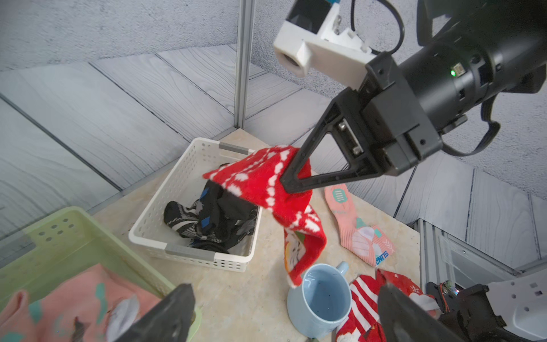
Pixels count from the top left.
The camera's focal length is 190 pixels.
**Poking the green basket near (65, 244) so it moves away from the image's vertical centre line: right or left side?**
Right

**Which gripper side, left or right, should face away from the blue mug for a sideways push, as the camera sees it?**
Left

